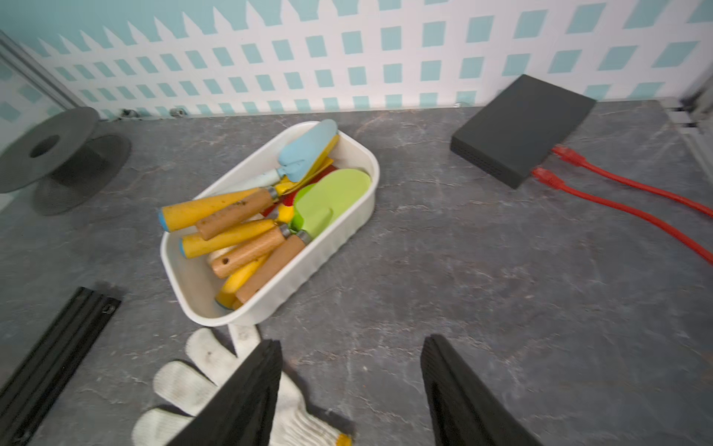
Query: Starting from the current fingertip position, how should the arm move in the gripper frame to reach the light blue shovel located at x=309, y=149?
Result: left 57mm, up 15mm, forward 263mm
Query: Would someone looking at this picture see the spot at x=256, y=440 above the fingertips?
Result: no
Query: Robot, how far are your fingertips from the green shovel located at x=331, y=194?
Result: about 210mm
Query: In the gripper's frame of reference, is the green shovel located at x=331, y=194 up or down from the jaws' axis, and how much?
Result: down 21mm
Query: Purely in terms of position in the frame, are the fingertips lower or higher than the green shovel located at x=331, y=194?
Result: lower
